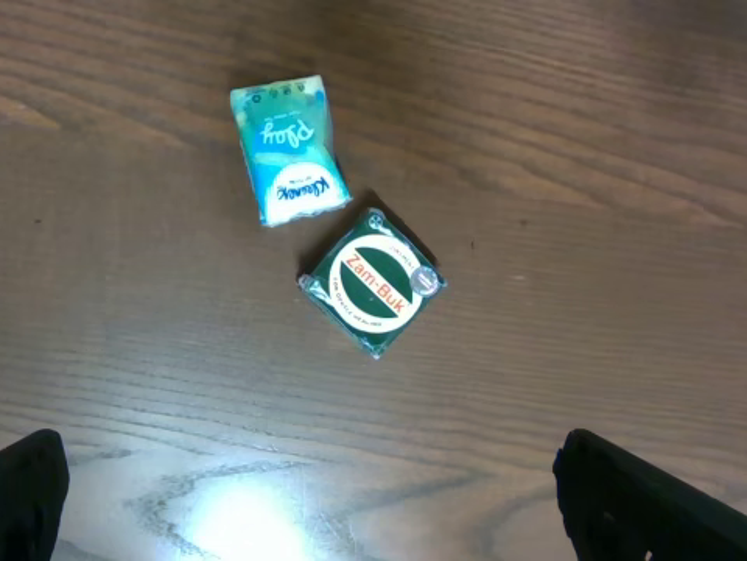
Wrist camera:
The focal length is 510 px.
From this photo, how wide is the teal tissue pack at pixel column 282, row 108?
4.9 centimetres

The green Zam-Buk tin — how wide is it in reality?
6.1 centimetres

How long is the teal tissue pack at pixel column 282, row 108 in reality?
7.4 centimetres

